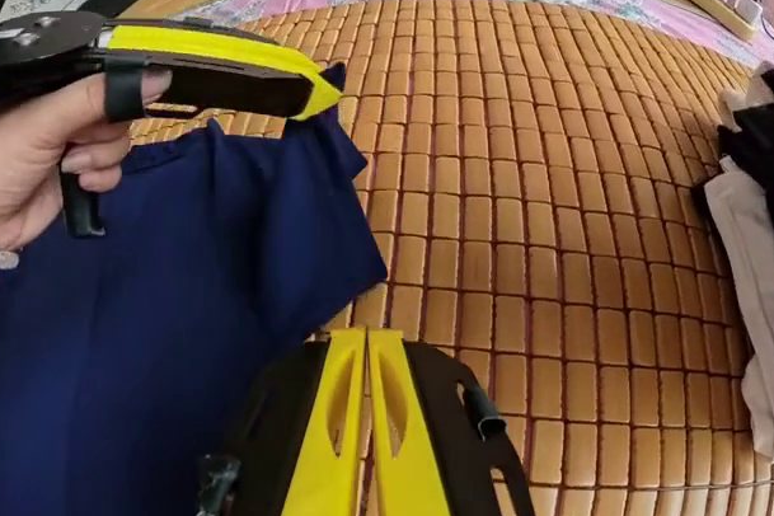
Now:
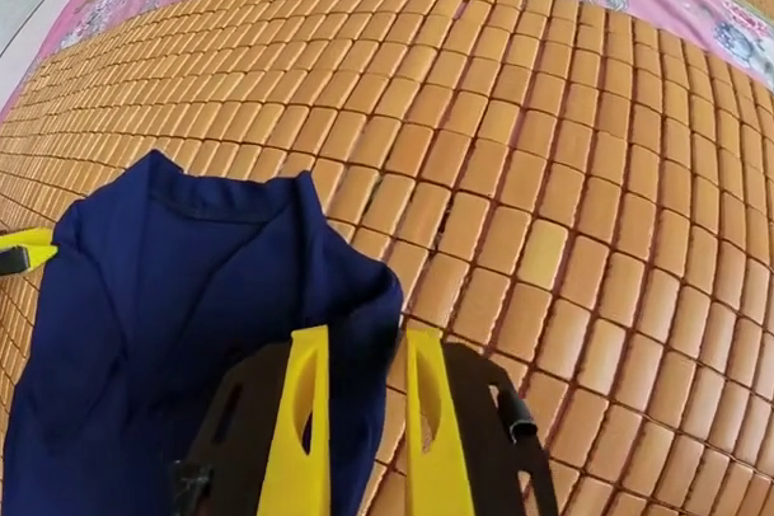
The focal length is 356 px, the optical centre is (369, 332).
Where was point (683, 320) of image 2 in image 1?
[441, 111]
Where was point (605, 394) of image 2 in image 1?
[399, 153]
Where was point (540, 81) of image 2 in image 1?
[339, 49]
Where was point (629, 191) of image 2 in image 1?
[394, 74]
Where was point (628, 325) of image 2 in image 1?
[404, 123]
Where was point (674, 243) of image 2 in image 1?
[426, 84]
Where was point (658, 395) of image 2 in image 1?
[437, 145]
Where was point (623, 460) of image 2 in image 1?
[426, 179]
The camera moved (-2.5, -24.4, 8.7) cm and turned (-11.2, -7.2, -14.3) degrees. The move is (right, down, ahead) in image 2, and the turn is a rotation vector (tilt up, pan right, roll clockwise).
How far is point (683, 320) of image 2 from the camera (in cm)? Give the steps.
Same point in image 1: (441, 111)
Lens distortion: too large to triangulate
Depth: about 17.1 cm
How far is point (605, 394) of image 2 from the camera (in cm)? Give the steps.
Same point in image 1: (399, 153)
Lens distortion: too large to triangulate
Depth: about 17.9 cm
